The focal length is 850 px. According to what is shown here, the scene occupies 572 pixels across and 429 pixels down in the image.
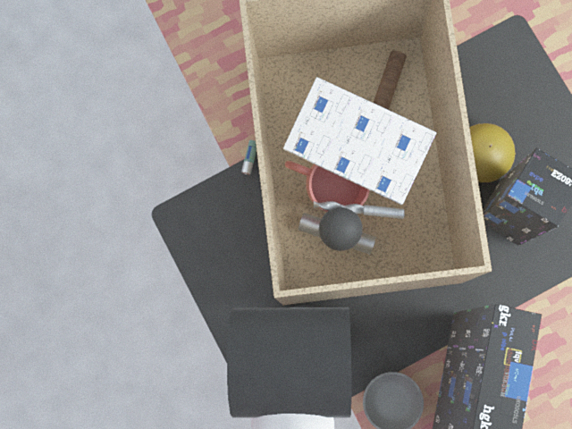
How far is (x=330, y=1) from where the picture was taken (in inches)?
43.12

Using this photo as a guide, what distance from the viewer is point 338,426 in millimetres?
1828

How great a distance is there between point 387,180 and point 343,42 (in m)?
0.288

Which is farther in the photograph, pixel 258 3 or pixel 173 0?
pixel 173 0

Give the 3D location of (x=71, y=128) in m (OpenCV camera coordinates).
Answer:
(-0.494, -0.199, 1.951)

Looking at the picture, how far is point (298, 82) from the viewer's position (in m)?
1.271

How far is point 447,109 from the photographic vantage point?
1122mm

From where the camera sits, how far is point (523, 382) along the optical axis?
2.981 feet

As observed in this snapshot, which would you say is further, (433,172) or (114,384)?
(114,384)

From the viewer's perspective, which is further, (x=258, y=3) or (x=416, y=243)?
(x=416, y=243)

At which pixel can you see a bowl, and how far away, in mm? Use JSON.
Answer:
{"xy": [392, 401], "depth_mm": 1196}

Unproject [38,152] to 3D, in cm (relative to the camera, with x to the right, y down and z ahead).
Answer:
(-56.9, -14.3, 194.6)

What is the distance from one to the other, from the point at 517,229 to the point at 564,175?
13.4 cm

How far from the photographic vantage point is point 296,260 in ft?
4.043

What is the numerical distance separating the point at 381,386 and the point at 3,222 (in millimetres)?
1090

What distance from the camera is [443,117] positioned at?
3.796 feet

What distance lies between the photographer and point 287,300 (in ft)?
3.669

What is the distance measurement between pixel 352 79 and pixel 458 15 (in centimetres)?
18.8
